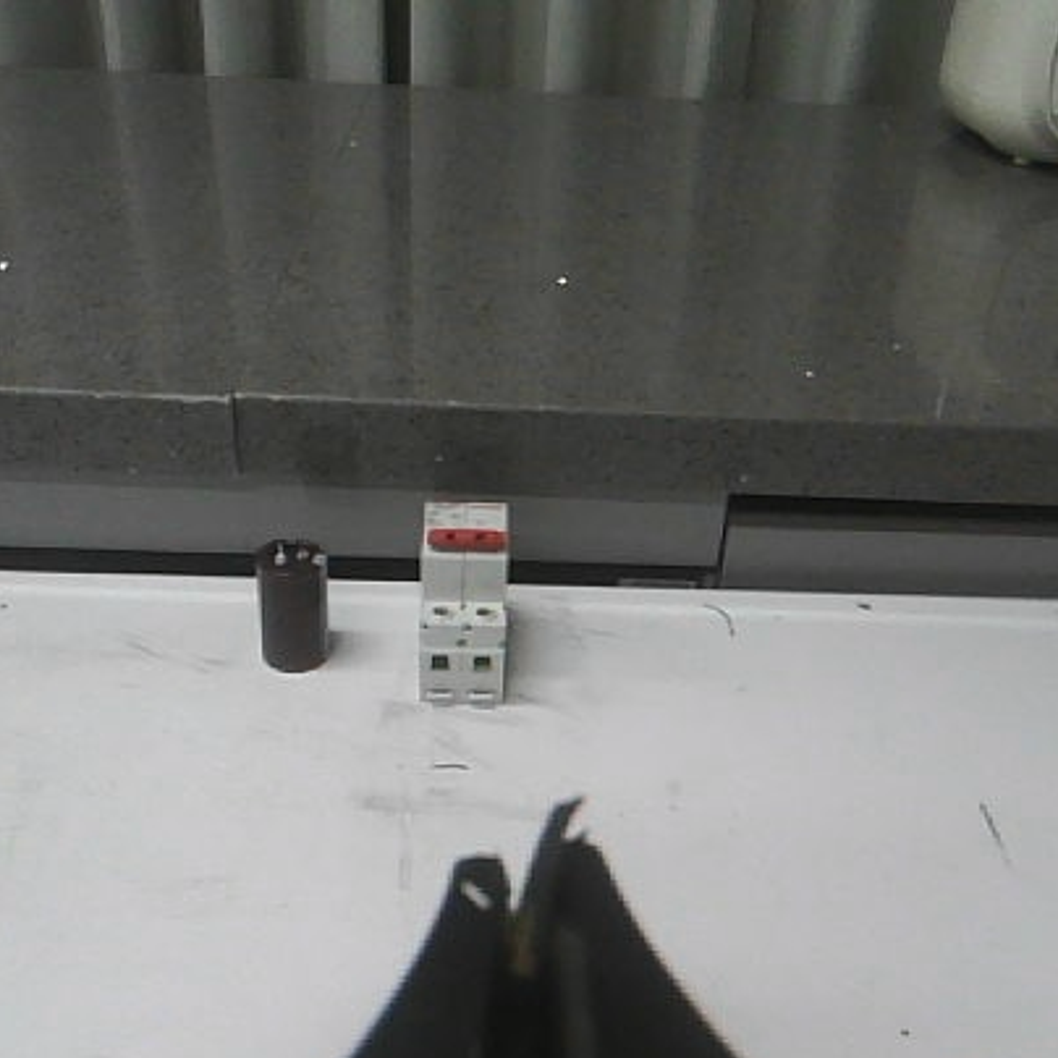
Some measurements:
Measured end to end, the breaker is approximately 8.3 cm.
